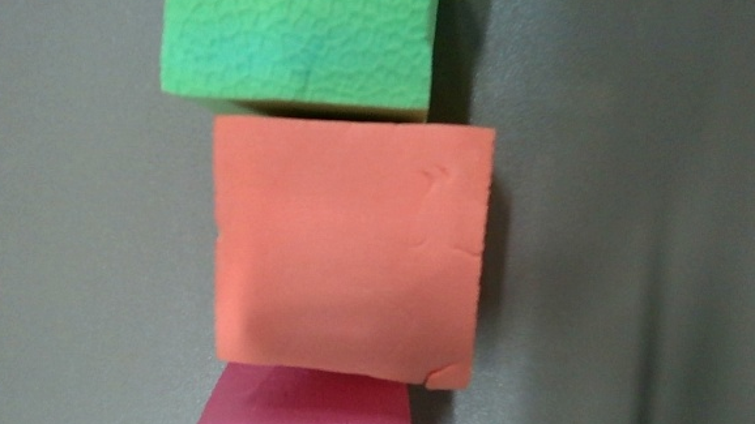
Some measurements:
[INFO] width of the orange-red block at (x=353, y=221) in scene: 6.0cm
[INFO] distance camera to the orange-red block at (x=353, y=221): 11.2cm
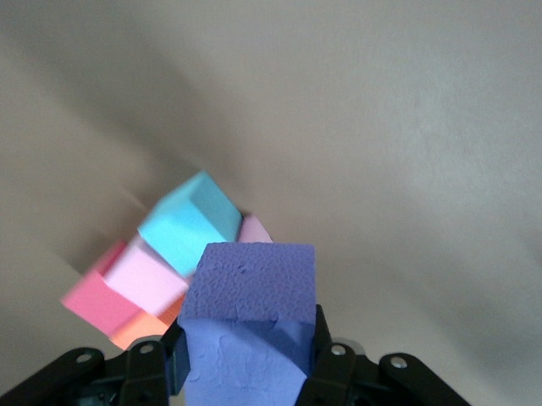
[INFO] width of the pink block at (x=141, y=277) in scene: 6.6cm
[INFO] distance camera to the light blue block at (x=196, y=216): 27.3cm
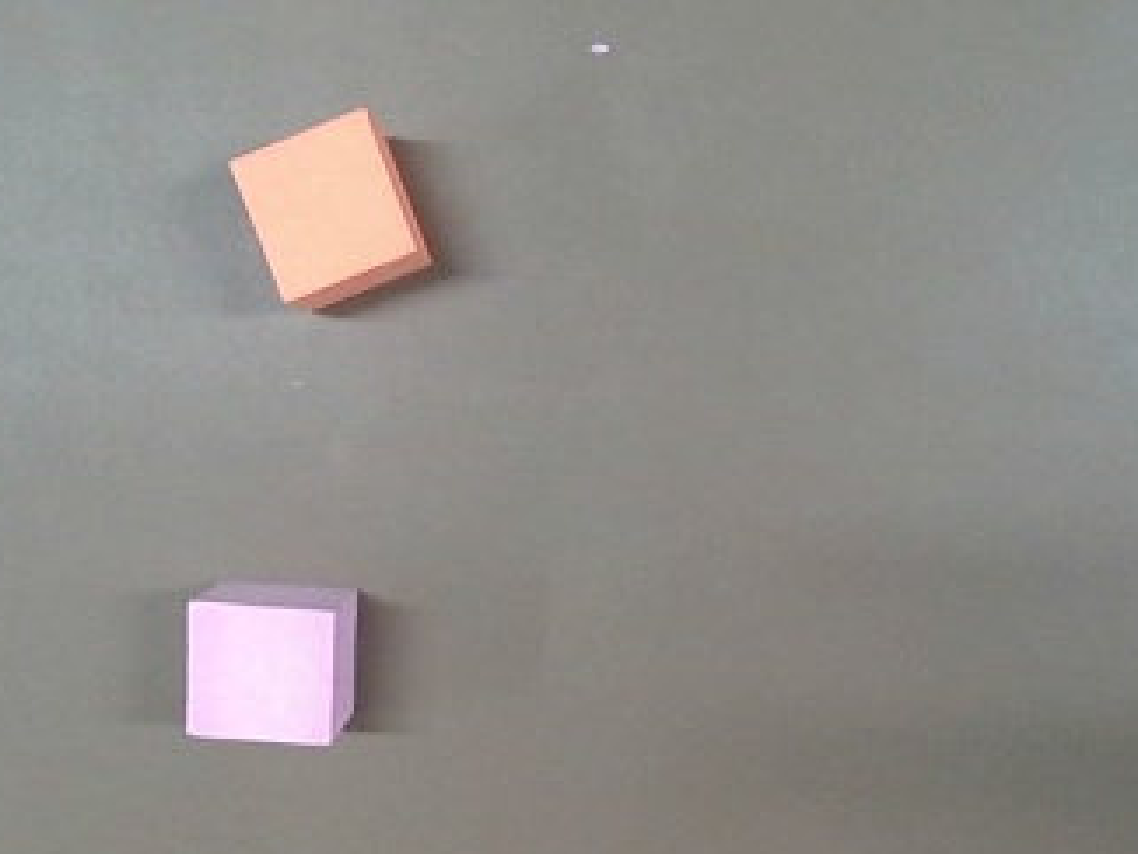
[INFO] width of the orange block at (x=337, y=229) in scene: 6.1cm
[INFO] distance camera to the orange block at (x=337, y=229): 54.6cm
